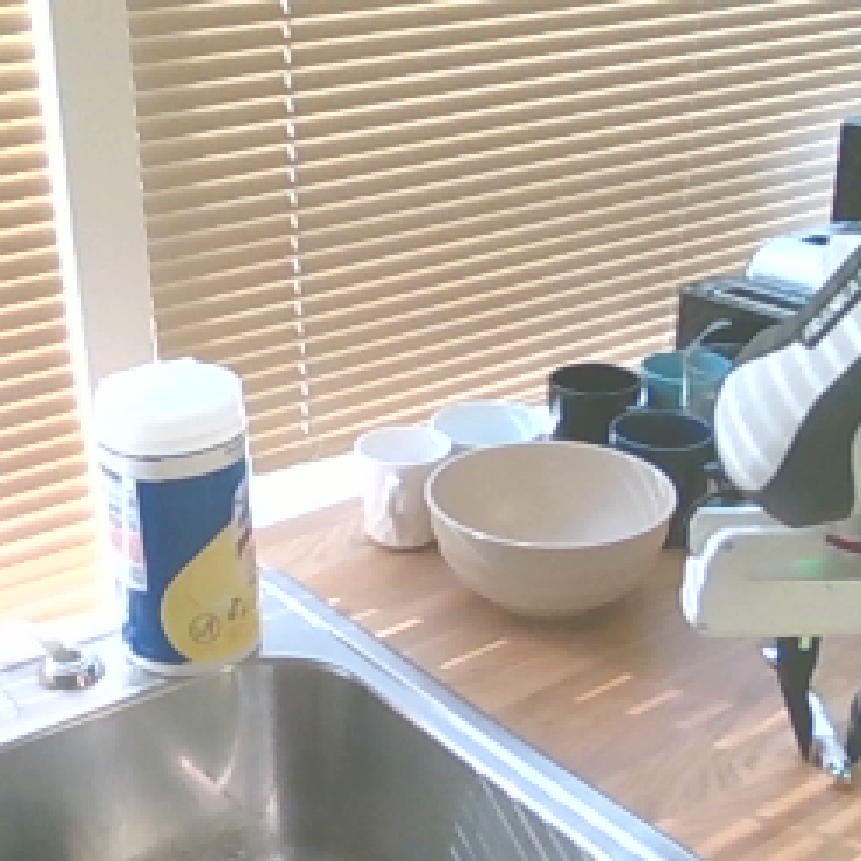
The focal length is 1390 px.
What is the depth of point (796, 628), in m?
0.84
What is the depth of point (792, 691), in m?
0.87
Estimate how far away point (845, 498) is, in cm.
66.9
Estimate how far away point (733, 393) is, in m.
0.69
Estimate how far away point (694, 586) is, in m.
0.84
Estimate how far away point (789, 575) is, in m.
0.83
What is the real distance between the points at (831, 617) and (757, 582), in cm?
5.1
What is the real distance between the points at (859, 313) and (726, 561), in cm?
25.3
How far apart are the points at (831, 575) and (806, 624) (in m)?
0.03
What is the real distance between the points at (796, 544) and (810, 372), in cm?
20.9
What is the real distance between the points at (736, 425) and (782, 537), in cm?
16.2
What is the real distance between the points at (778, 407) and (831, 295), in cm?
6.2
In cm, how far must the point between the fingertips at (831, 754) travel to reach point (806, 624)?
11.3
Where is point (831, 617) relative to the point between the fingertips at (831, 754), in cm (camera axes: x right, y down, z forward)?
-2.5, -9.5, -5.9
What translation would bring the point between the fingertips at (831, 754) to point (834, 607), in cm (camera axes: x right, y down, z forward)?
-2.4, -10.1, -6.2
